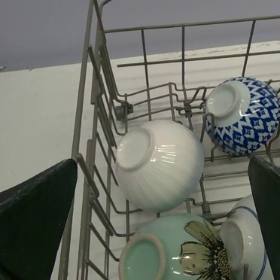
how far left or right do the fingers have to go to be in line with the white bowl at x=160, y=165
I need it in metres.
0.009 m left
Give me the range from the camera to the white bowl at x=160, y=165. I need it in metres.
~0.277 m
